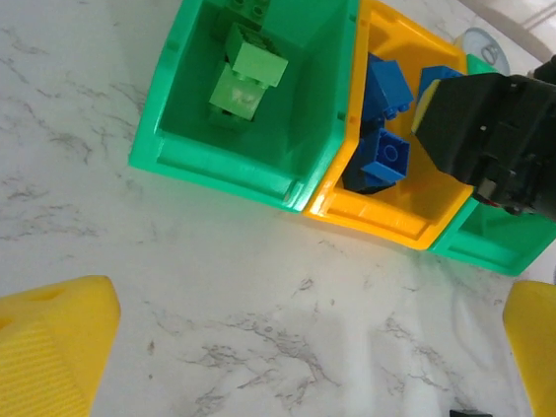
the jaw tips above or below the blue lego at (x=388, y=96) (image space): Below
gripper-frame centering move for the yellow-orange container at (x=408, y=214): Right 3.0 inches / down 4.0 inches
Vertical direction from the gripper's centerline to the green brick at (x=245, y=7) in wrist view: Up
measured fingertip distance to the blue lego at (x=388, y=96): 9.4 inches
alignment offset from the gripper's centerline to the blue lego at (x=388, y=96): Right 2.3 inches / down 0.8 inches
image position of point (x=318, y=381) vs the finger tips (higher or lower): Lower
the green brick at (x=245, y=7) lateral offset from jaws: Left 2.1 inches
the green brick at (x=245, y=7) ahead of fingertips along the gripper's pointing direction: 9.9 inches
